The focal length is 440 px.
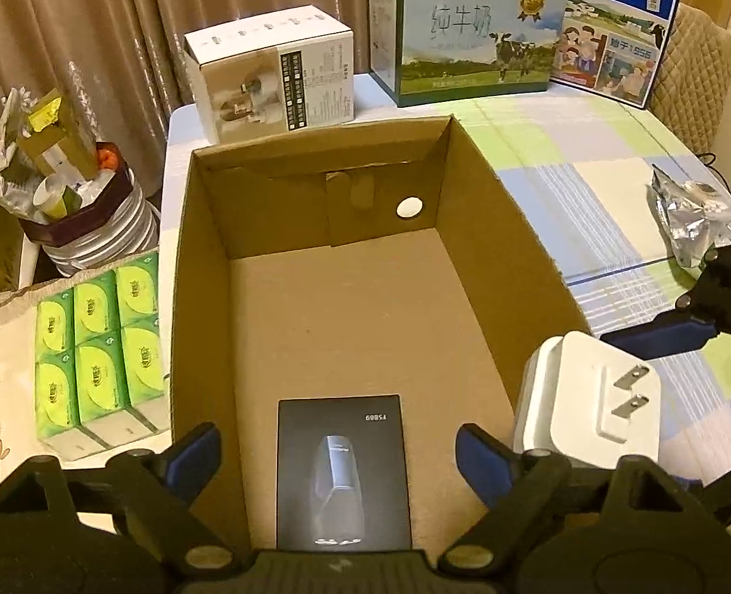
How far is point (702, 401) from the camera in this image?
32.1 cm

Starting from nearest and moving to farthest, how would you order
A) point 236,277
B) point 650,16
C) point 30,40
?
point 236,277, point 650,16, point 30,40

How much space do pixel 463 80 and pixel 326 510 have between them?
58.0 cm

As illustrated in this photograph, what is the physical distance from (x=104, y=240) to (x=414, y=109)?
752 mm

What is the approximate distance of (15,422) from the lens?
56.9 cm

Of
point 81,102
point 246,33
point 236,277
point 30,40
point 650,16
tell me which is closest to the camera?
point 236,277

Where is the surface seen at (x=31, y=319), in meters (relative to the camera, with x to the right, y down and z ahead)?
(-0.656, 0.036, 0.695)

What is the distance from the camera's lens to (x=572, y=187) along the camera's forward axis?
0.49m

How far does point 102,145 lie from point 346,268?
931mm

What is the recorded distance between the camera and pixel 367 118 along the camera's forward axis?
565 millimetres

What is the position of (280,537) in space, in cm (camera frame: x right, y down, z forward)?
(-4.7, 13.8, 22.5)

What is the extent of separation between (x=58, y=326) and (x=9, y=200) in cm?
40.3

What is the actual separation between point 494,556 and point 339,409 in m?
0.22

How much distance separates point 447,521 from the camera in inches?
10.72

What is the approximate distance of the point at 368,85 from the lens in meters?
0.62

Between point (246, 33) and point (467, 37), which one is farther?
point (467, 37)

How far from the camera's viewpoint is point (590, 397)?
0.15 meters

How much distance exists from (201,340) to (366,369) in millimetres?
135

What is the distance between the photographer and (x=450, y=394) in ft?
1.09

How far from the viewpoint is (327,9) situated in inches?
49.20

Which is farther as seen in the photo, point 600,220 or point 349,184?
point 600,220

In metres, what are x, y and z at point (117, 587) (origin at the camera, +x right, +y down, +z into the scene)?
(-0.035, 0.041, 0.045)

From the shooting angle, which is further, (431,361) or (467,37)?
(467,37)
